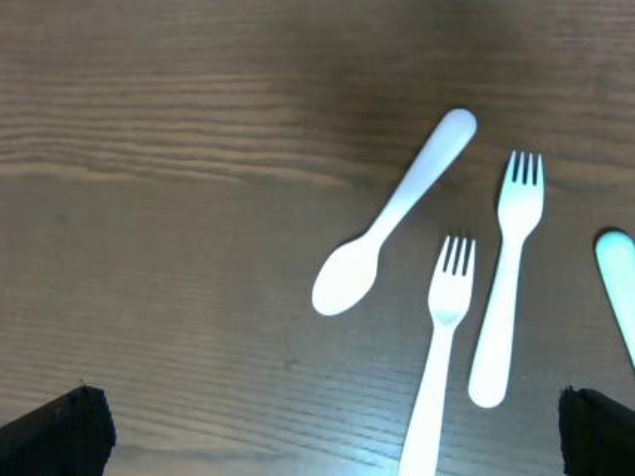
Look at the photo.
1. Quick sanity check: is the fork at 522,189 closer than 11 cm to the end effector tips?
No
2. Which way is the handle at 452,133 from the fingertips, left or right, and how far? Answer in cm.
8.1 cm right
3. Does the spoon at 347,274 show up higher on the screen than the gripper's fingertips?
Yes
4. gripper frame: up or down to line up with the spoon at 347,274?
Down
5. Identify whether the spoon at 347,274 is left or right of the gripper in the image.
Right
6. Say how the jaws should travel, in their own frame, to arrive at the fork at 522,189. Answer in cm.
12.0 cm right, 2.9 cm down, 21.3 cm forward
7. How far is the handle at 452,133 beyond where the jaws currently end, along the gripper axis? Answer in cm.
24.3 cm
